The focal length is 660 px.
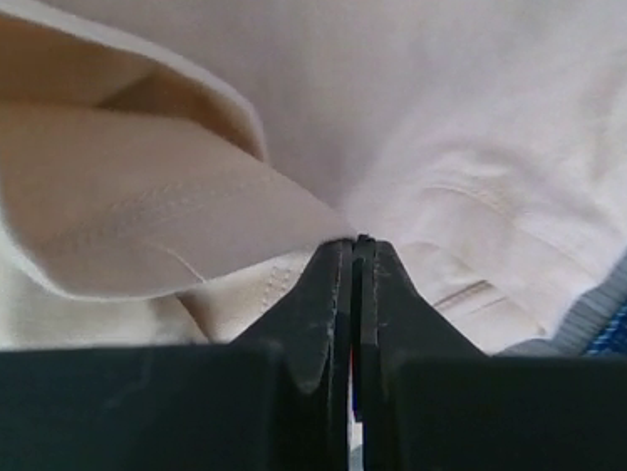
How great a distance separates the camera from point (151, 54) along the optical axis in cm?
14.5

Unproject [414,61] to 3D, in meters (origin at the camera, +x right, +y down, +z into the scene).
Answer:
(0.026, -0.045, 0.163)

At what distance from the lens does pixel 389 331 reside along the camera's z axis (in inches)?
3.56

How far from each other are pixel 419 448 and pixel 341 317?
64mm

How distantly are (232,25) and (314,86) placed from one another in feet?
0.08

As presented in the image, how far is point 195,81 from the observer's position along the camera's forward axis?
0.15 meters

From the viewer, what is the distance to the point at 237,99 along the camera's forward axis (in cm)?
15.6

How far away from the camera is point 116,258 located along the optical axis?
148 mm

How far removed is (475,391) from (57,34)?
13.4 cm

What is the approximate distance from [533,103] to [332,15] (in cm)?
6.3

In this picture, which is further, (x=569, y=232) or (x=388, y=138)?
(x=569, y=232)

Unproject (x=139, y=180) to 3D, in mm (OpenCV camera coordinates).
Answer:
(-39, -13, 152)

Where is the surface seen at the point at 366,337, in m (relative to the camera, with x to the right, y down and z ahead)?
(0.007, 0.013, 0.088)

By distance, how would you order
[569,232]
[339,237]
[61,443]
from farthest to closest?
1. [569,232]
2. [339,237]
3. [61,443]

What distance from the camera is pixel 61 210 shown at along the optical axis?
14.6cm

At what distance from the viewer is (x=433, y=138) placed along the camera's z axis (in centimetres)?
17.7

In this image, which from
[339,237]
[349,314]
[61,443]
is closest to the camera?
[61,443]

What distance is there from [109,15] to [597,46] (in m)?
0.12

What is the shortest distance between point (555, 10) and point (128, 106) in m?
0.11

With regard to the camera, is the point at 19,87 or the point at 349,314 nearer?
the point at 349,314

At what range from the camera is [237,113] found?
15.8 centimetres

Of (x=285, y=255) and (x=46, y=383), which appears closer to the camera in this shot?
(x=46, y=383)

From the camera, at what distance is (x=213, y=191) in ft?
0.51
